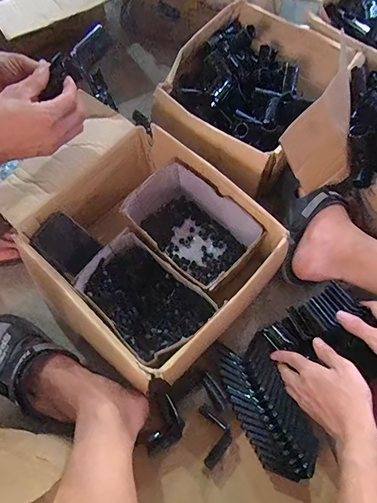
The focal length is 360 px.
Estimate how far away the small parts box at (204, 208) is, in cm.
62.5
